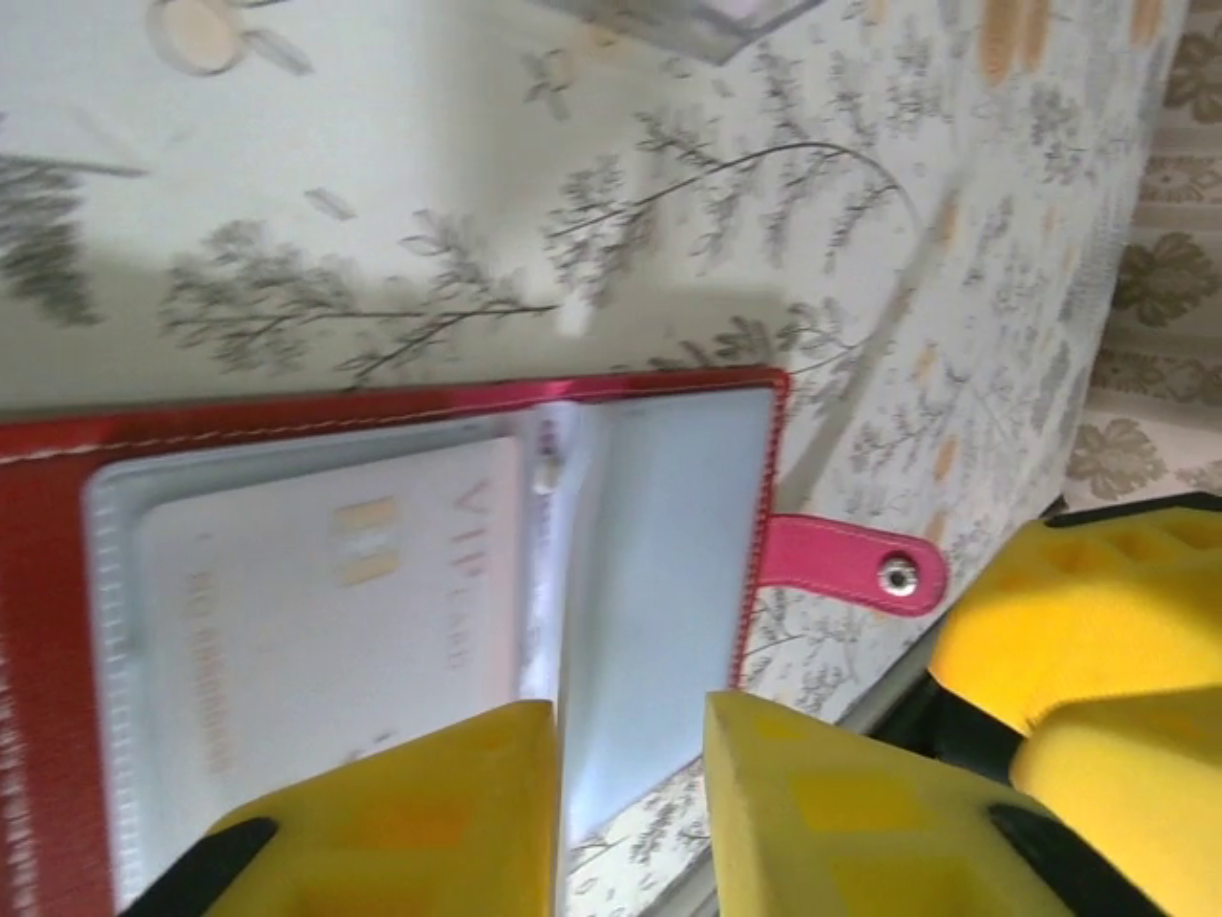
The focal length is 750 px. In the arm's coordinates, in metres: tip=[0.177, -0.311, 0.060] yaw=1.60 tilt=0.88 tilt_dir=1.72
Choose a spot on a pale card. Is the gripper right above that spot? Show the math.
Pale card: pixel (308, 612)
Going straight down, the gripper lands at: (451, 631)
Error right in the image ≈ -0.022 m
Error up in the image ≈ 0.014 m
Image right, in the arm's axes = (cos(yaw), sin(yaw)) = (cos(1.60), sin(1.60)) = (-0.029, 1.000)
Image up, in the arm's axes = (-sin(yaw), cos(yaw)) = (-1.000, -0.029)
Move = error right × image right + error up × image up = -0.022 × (-0.029, 1.000) + 0.014 × (-1.000, -0.029) = (-0.013, -0.022) m
New position = tip + move = (0.177, -0.311) + (-0.013, -0.022) = (0.164, -0.333) m
Length of the move = √((-0.013)² + (-0.022)²) = 0.026 m
Lined up (within 0.02 m)? 0.026 ≥ 0.02, so no
